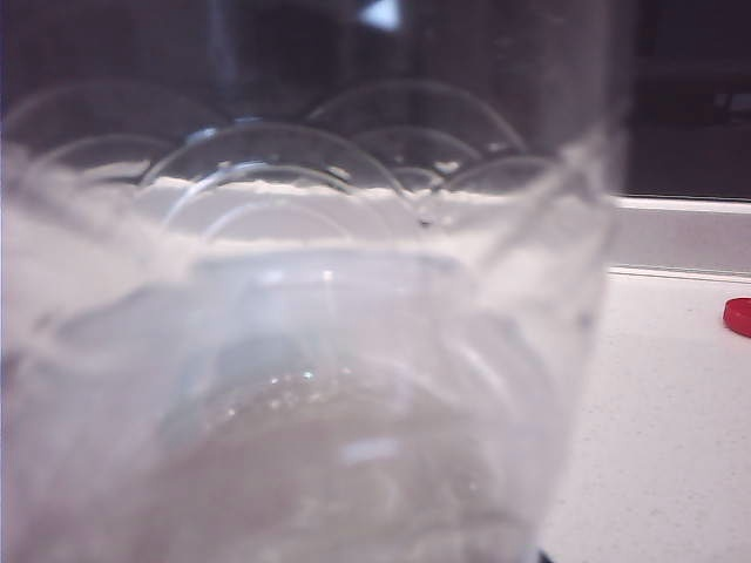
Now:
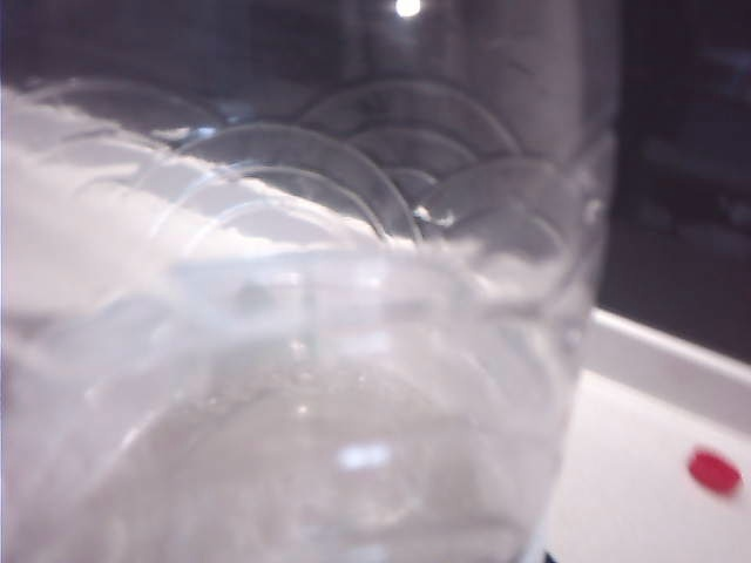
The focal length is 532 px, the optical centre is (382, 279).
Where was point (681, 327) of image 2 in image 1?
[678, 188]
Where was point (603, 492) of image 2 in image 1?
[629, 373]
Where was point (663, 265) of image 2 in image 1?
[637, 126]
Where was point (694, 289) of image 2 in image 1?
[678, 140]
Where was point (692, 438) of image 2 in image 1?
[723, 298]
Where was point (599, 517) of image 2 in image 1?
[628, 399]
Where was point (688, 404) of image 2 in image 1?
[709, 267]
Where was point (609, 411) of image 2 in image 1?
[622, 296]
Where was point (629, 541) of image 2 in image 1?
[669, 415]
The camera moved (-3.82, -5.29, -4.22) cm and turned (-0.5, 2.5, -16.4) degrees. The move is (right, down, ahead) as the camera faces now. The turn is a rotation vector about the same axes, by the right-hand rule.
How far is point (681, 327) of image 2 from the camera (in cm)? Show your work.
Same point in image 1: (678, 188)
Lens distortion: small
Without the rotation = (678, 188) rotated by (0.5, -2.5, 16.4) degrees = (663, 268)
Shift in y = 268 - 327 = -59 px
Pixels from centre = 268 - 279 = -11 px
Depth = (focal length × move down - pixels from centre × move ahead) / shift = (532 × (-5.29) - (-11) × (-4.22)) / (-59) = (-2814.28 - 46.42) / (-59) = -2860.7 / (-59) = 48.5 cm
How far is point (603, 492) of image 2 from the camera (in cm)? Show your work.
Same point in image 1: (629, 373)
Lens distortion: small
Without the rotation = (629, 373) rotated by (0.5, -2.5, 16.4) degrees = (566, 428)
Shift in y = 428 - 492 = -64 px
Pixels from centre = 428 - 279 = 149 px
Depth = (focal length × move down - pixels from centre × move ahead) / shift = (532 × (-5.29) - 149 × (-4.22)) / (-64) = (-2814.28 - (-628.78)) / (-64) = -2185.5 / (-64) = 34.1 cm
